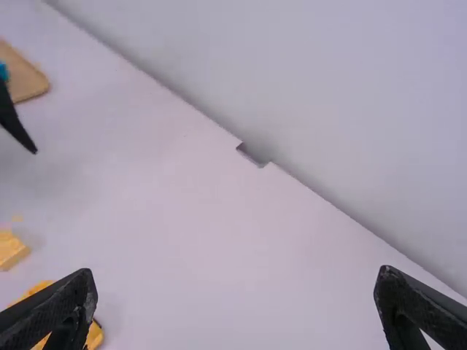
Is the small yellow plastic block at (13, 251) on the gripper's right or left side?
That's left.

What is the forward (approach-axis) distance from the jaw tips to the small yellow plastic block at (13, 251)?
The small yellow plastic block at (13, 251): 0.182 m.

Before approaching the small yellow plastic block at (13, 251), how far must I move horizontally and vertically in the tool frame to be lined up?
Move 0.253 m left and 0.143 m down.

